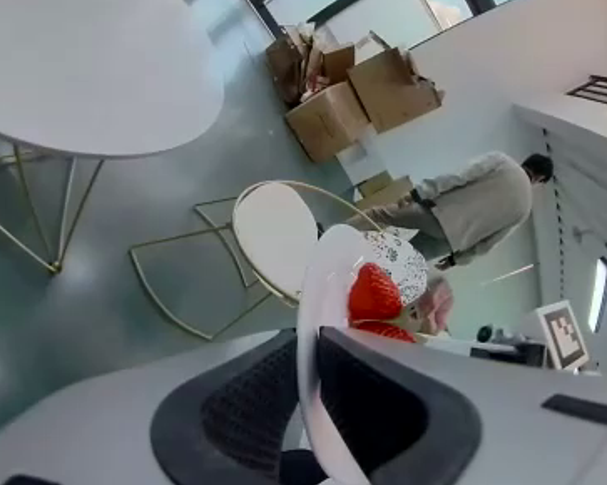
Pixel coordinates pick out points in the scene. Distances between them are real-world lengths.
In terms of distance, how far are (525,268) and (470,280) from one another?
101.5cm

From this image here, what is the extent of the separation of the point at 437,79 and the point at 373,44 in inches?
35.32

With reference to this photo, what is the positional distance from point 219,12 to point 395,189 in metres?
2.956

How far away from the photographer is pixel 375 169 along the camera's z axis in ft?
10.180

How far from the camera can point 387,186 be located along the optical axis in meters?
3.245

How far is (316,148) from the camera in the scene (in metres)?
2.235

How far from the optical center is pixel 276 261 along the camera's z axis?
2.254 feet

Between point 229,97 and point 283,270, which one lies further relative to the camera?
point 229,97

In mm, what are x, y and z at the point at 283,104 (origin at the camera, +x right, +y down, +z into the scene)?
(-206, -1366, 2275)

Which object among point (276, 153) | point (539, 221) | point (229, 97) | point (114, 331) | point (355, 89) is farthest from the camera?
point (539, 221)

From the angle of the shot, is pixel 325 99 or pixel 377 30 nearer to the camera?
pixel 325 99

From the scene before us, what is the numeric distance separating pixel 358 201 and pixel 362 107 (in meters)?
1.252

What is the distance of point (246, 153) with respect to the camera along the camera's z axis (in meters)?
1.534

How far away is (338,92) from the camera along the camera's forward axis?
2114 mm

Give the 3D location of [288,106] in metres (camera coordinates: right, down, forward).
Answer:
(-0.157, -1.364, 2.304)

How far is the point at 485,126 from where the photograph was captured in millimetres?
2508

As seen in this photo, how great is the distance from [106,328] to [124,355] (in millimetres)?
98

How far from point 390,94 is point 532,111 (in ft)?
5.372

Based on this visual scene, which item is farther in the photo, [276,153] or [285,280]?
[276,153]

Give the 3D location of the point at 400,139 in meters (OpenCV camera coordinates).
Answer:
(1.240, -1.291, 2.913)

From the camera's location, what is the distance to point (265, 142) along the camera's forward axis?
5.761 feet

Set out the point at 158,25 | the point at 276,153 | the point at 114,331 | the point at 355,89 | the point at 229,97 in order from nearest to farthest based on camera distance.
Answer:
the point at 158,25
the point at 114,331
the point at 229,97
the point at 276,153
the point at 355,89

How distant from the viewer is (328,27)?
2504mm
